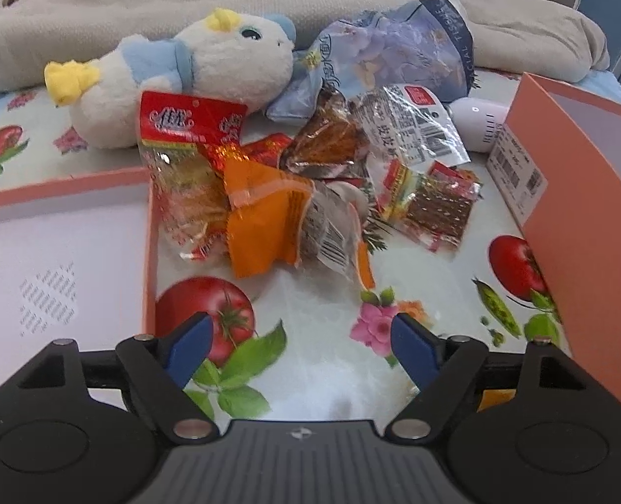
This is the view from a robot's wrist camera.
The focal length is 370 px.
[request] How far into the scene is the fruit-print cloth near 318,367, counting from the camera, in cm?
[reply] Looks like 21.4 centimeters.
[request] Checking: how far is the spot at 154,195 from my camera right now, in cm?
[reply] Its depth is about 24.1 centimeters.
[request] What depth would a depth sensor at the camera report for the spot at 286,263, in cm?
[reply] Estimated at 25.7 centimeters.
[request] Find which of the spot at 238,253 and the spot at 544,209 lies farther from the camera.
[reply] Probably the spot at 544,209.
[request] Estimate the distance from the camera to the spot at 31,45. [cm]
[reply] The depth is 33.2 centimeters.
[request] How much distance separates the camera from the spot at 610,297, in cm?
[reply] About 19.0 centimeters from the camera.
